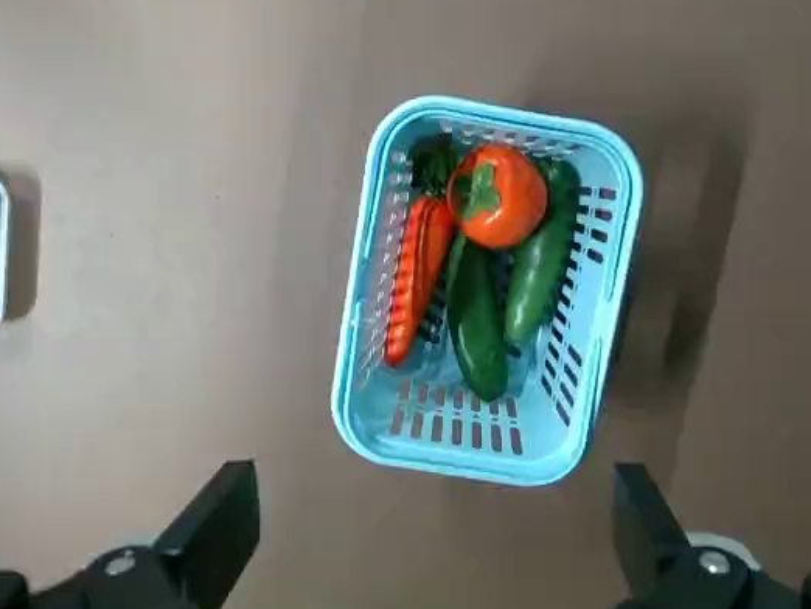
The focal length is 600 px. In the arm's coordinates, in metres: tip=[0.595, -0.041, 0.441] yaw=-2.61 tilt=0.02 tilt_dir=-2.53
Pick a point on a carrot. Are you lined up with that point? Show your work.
Carrot: pixel (431, 224)
Spot straight below the gripper: (457, 267)
Gap right in the picture: about -0.023 m
Gap up in the picture: about 0.040 m
Picture right, in the arm's axes = (cos(yaw), sin(yaw)) = (cos(-2.61), sin(-2.61)) = (-0.862, -0.507)
Picture up, in the arm's axes = (-sin(yaw), cos(yaw)) = (0.507, -0.862)
Move = gap right * picture right + gap up * picture up = -0.023 * (-0.862, -0.507) + 0.040 * (0.507, -0.862) = (0.040, -0.023) m
Target = tip + move = (0.595, -0.041) + (0.040, -0.023) = (0.635, -0.064) m
Distance to move = sqrt(0.040^2 + (-0.023)^2) = 0.046 m
Lined up (within 0.02 m)? 0.046 >= 0.02, so no
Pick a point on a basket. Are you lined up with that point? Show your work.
Basket: pixel (410, 417)
Spot straight below the gripper: (457, 267)
Gap right in the picture: about -0.040 m
Gap up in the picture: about -0.121 m
Picture right, in the arm's axes = (cos(yaw), sin(yaw)) = (cos(-2.61), sin(-2.61)) = (-0.862, -0.507)
Picture up, in the arm's axes = (-sin(yaw), cos(yaw)) = (0.507, -0.862)
Move = gap right * picture right + gap up * picture up = -0.040 * (-0.862, -0.507) + (-0.121) * (0.507, -0.862) = (-0.027, 0.125) m
Target = tip + move = (0.595, -0.041) + (-0.027, 0.125) = (0.568, 0.084) m
Distance to move = sqrt((-0.027)^2 + 0.125^2) = 0.128 m
Lined up (within 0.02 m)? 0.128 >= 0.02, so no
